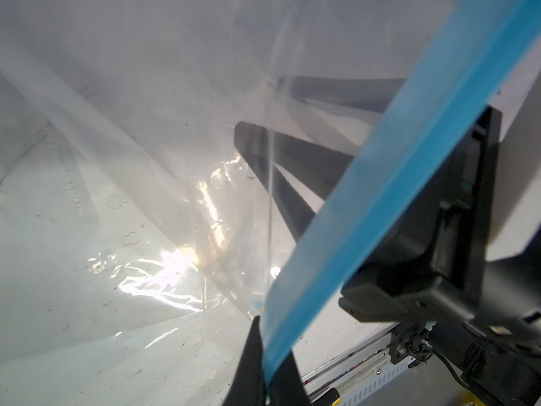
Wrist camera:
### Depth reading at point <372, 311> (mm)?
97 mm

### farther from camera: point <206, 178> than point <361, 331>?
Nope

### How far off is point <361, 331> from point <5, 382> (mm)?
354 mm

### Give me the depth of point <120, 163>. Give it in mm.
144 mm

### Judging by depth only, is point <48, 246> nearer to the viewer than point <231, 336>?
Yep

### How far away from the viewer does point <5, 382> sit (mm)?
151 mm

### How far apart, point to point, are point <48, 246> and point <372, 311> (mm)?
186 mm

